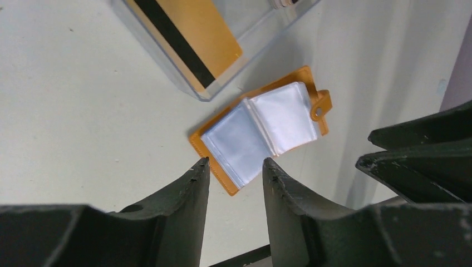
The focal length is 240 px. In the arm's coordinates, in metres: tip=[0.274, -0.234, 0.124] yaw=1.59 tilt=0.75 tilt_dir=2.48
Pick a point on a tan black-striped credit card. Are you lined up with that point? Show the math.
Tan black-striped credit card: at (184, 23)
Where the gripper would land if lowered vertically: (178, 122)
Error right in the picture ≈ -0.002 m
Error up in the picture ≈ 0.088 m
Picture right, in the arm's axes = (cos(yaw), sin(yaw)) = (cos(1.59), sin(1.59)) = (-0.019, 1.000)
Picture up, in the arm's axes = (-sin(yaw), cos(yaw)) = (-1.000, -0.019)
Move = error right × picture right + error up × picture up = -0.002 × (-0.019, 1.000) + 0.088 × (-1.000, -0.019) = (-0.088, -0.004) m
New position = tip + move = (0.274, -0.234) + (-0.088, -0.004) = (0.186, -0.238) m
Length of the move = √((-0.088)² + (-0.004)²) = 0.088 m
Lined up (within 0.02 m)? 0.088 ≥ 0.02, so no
